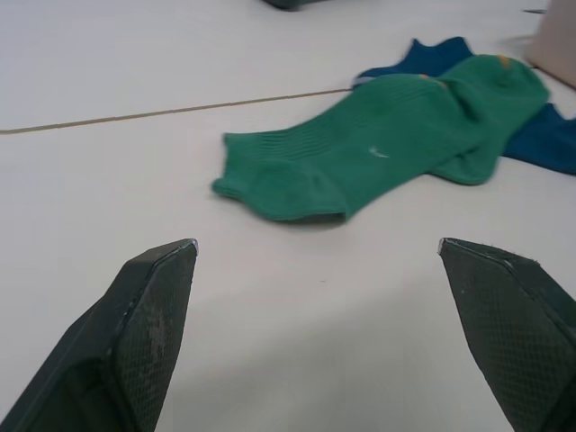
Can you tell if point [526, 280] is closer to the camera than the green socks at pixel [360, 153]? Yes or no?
yes
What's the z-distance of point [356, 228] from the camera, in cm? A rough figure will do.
It's 21 centimetres away.
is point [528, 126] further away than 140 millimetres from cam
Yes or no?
yes
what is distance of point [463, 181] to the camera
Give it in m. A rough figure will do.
Depth: 0.25 metres.
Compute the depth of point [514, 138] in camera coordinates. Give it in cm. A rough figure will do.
Approximately 29 centimetres.
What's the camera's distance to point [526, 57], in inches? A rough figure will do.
That's 16 inches.
